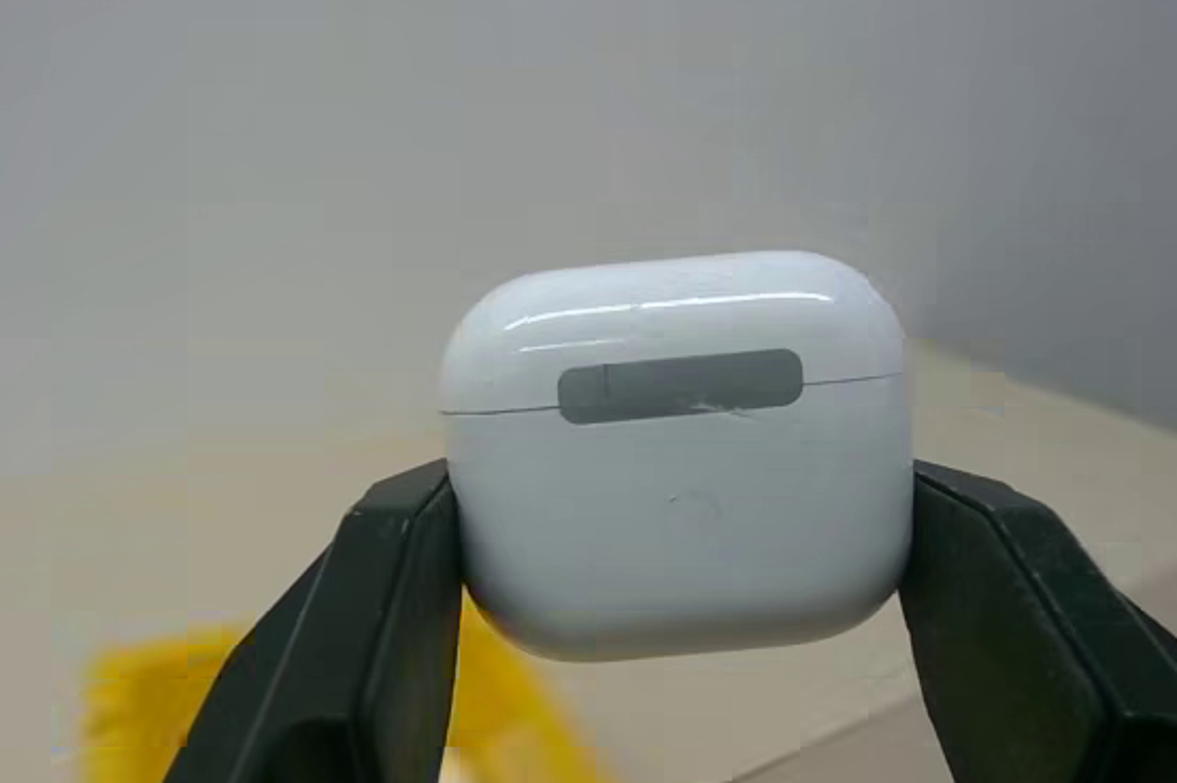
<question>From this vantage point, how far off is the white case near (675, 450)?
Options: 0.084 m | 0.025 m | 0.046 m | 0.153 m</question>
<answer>0.084 m</answer>
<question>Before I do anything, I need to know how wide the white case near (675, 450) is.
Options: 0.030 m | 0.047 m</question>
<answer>0.047 m</answer>
